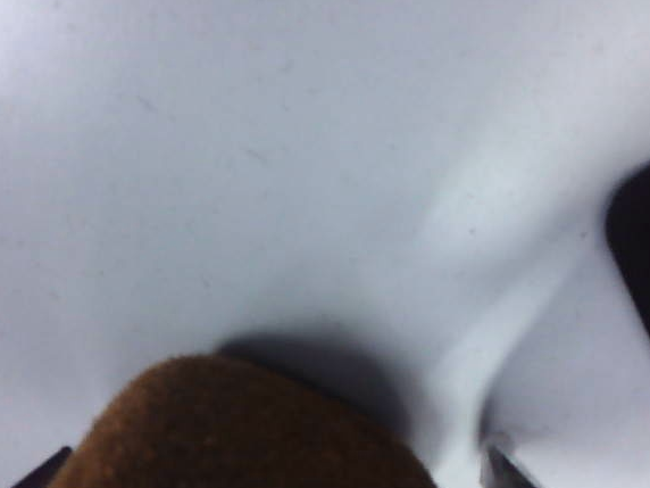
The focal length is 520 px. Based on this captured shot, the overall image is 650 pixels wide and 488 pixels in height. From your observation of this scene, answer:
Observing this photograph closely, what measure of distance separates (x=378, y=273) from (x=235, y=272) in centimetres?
2.7

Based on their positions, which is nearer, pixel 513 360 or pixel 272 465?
pixel 272 465

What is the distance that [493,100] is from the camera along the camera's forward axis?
83 millimetres

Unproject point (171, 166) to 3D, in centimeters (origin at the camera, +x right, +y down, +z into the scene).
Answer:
(-2.7, -1.3, 9.1)

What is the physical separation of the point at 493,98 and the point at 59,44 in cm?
7.0

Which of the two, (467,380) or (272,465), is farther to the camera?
(467,380)

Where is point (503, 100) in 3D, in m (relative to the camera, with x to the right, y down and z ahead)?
(0.029, -0.023, 0.083)

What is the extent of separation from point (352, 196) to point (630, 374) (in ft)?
0.215

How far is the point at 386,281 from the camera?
0.097 meters

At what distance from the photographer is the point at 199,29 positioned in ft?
0.268

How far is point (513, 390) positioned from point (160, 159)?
0.081 metres

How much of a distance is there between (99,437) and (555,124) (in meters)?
0.086

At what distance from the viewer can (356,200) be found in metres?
0.091

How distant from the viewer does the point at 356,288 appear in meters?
0.098

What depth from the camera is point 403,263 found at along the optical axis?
9.5 cm

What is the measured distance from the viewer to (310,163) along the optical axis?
8.9cm

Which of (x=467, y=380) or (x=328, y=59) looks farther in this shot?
(x=467, y=380)

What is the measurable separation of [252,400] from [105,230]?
0.136 feet

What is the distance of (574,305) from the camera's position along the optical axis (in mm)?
96

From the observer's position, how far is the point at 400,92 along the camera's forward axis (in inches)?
3.28

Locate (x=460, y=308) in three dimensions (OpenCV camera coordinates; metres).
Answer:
(0.026, 0.012, 0.098)
